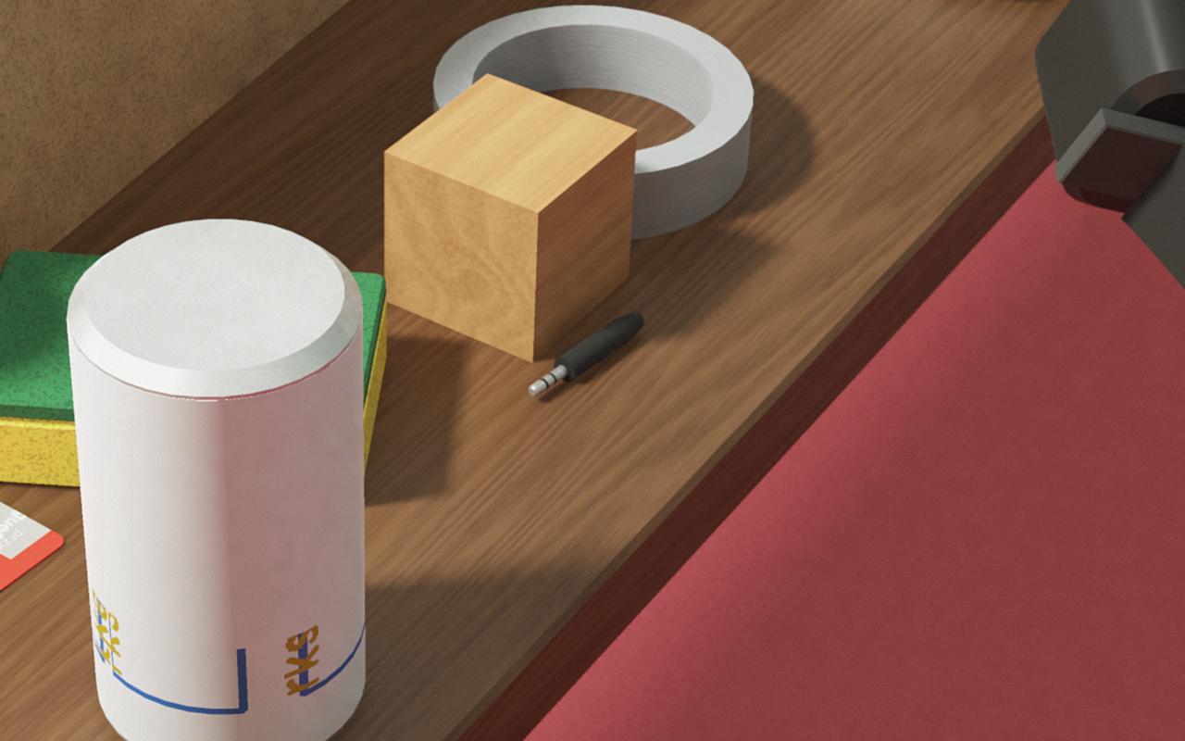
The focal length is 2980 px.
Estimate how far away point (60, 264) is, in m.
0.833
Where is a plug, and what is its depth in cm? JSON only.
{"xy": [591, 351], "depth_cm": 84.8}
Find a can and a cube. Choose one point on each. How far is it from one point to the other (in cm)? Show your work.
Can: pixel (222, 483), depth ≈ 65.9 cm
Cube: pixel (508, 216), depth ≈ 82.9 cm
Gap across the image ≈ 9.0 cm
Depth gap = 82.9 − 65.9 = 17.0 cm
Distance = √(gap across the image² + depth gap²) = √(9.0² + 17.0²) = 19.2 cm
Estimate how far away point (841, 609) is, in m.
2.004
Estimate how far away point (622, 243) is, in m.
0.877
